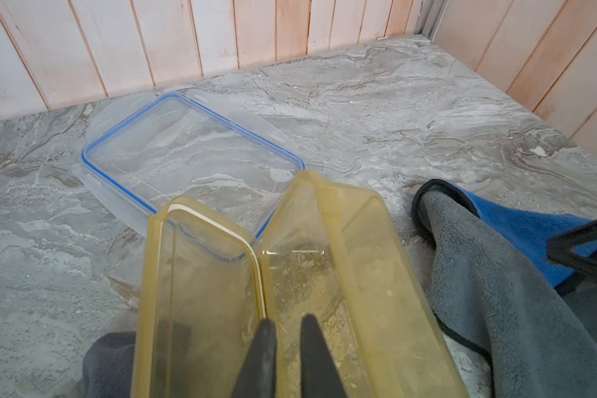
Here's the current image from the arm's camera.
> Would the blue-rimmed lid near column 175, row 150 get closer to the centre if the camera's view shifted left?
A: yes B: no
A
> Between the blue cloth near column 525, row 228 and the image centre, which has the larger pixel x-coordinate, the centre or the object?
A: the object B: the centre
A
